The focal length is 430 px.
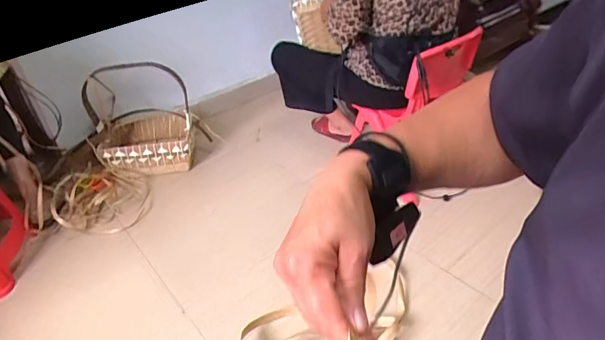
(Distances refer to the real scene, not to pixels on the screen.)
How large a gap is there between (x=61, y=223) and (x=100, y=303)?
0.35 meters

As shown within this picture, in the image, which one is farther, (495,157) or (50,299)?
(50,299)

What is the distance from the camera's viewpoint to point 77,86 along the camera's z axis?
4.514ft

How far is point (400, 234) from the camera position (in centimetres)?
35.6

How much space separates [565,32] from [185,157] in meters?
1.35

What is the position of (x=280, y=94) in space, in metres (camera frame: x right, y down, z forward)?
(-0.087, -0.305, 1.714)

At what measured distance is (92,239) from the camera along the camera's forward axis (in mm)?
1299

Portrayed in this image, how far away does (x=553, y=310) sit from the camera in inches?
8.26

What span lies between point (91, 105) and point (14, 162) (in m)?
0.33

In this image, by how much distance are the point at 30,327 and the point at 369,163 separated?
107.4 centimetres

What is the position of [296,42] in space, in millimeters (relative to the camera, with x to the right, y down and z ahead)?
(-19, -441, 1474)

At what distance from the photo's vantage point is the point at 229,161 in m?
1.62

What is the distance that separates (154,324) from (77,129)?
0.79 meters

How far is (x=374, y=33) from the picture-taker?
1125 mm

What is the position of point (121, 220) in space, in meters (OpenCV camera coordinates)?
(-0.580, 0.162, 1.365)

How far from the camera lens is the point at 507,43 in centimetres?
184.6

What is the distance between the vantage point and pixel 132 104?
1630 mm

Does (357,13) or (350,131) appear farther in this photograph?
(350,131)

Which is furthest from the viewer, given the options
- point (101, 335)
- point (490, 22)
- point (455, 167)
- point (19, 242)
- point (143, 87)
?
point (490, 22)

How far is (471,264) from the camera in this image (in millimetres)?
1105

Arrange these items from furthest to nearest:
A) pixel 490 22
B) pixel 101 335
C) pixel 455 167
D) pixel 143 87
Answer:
pixel 490 22
pixel 143 87
pixel 101 335
pixel 455 167

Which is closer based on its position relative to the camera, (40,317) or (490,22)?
(40,317)

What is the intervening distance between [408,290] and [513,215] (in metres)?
0.38
